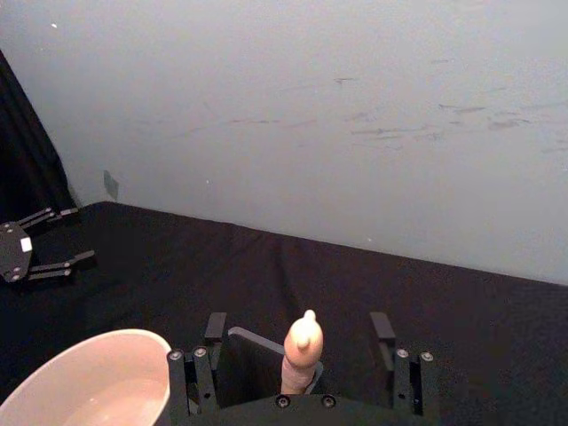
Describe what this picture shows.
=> A robot gripper is over a table covered in black cloth, with a beige rounded object between its fingers, a pale tub at the lower left, another black gripper at the far left and a grey wall behind.
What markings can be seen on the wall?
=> The wall has dark scuffs and scratch marks on it.
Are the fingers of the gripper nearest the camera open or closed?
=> The fingers of the nearest gripper are open.
Range to the point at 302,352?
=> 15.1 centimeters
Which one is more in the foreground, the surface at 505,299 or the surface at 301,57?
=> the surface at 505,299
Give me the range from the camera to the surface at 370,35.
=> 34.9 centimeters
